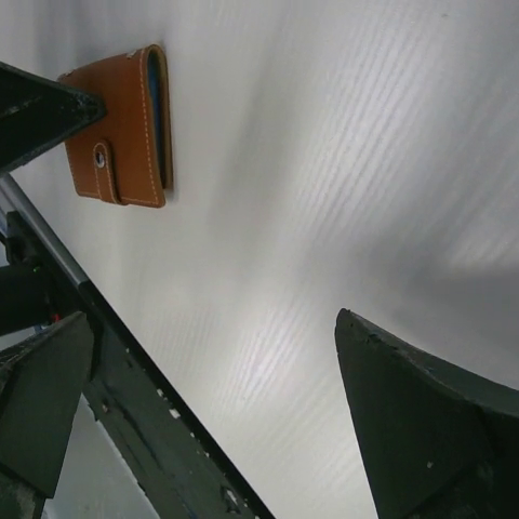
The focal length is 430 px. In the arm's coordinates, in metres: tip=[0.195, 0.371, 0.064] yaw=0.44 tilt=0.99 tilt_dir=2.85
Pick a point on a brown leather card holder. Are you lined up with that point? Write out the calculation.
Brown leather card holder: pixel (120, 157)
Going straight down, the gripper lands at: (304, 288)
Offset right in the picture ~ -0.122 m
Offset up in the picture ~ 0.051 m
Picture right, in the arm's axes = (cos(yaw), sin(yaw)) = (cos(0.44), sin(0.44)) = (0.905, 0.426)
Picture up, in the arm's axes = (-sin(yaw), cos(yaw)) = (-0.426, 0.905)
Move = offset right * picture right + offset up * picture up = -0.122 * (0.905, 0.426) + 0.051 * (-0.426, 0.905) = (-0.132, -0.006) m
New position = tip + move = (0.195, 0.371) + (-0.132, -0.006) = (0.063, 0.365) m
Length of the move = sqrt((-0.132)**2 + (-0.006)**2) = 0.132 m
Lined up (within 0.02 m)? 0.132 >= 0.02, so no
